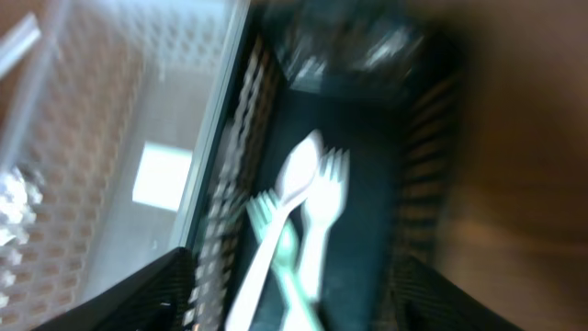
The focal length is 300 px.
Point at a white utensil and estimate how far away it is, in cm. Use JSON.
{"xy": [323, 206], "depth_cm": 22.5}
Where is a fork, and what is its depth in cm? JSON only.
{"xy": [262, 205], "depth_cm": 23.1}
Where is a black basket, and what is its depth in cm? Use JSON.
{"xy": [397, 130], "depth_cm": 23.5}
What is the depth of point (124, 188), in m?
0.26
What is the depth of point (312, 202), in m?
0.23
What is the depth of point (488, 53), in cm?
24.1
